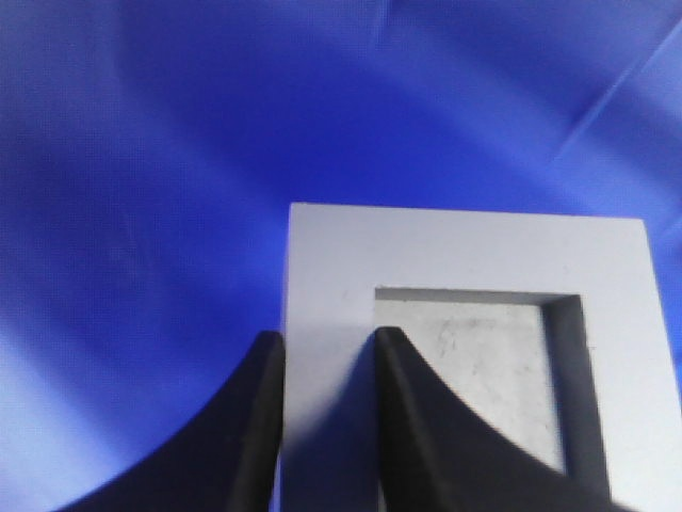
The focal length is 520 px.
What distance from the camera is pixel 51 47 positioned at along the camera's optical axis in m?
0.337

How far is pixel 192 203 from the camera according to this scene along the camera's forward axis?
0.968 ft

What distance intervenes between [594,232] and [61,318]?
0.252m

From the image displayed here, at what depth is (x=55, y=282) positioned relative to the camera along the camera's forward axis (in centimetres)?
28.5

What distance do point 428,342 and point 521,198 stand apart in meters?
0.178

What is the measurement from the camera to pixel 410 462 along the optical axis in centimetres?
7.7

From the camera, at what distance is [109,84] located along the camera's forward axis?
31.6cm

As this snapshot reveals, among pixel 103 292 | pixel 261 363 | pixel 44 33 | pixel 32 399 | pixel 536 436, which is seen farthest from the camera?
pixel 44 33

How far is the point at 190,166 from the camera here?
29.9cm

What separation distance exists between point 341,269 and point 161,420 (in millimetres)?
184

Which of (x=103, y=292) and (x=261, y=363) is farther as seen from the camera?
(x=103, y=292)

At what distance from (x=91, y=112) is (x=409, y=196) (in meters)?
0.195

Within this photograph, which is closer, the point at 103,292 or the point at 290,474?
the point at 290,474

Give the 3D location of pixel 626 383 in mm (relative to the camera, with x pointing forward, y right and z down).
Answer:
(118, 65, 33)

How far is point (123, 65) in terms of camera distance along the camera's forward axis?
1.044 ft

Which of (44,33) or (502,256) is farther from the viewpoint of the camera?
(44,33)

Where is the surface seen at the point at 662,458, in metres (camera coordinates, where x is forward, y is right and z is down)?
(0.108, 0.067, 0.046)

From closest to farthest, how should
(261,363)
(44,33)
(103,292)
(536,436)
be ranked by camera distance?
(261,363) → (536,436) → (103,292) → (44,33)

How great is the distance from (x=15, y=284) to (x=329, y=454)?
24.3 centimetres

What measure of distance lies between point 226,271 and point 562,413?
0.624ft

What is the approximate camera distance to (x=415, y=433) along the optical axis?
76mm

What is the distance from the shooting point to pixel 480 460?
0.222 ft

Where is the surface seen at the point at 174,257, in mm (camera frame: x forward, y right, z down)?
(293, -87, 14)
